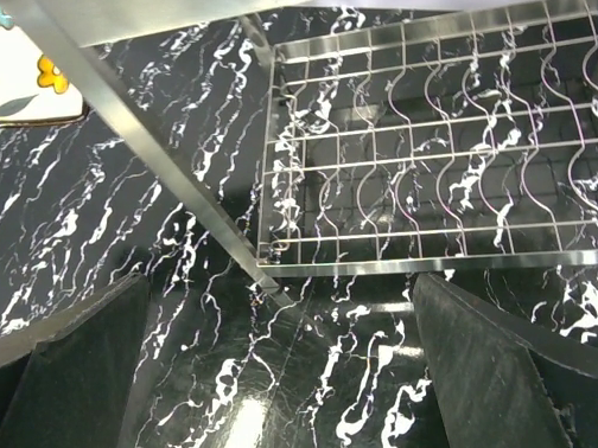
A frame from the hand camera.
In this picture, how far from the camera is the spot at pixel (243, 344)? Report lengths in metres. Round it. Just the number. 0.48
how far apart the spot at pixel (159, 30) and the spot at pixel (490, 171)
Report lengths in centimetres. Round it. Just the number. 40
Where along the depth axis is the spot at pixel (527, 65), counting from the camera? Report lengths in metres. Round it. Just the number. 0.54
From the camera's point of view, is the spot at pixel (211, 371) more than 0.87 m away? no
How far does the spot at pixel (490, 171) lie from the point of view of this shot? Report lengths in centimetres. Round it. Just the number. 49
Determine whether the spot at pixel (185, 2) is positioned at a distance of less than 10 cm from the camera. no
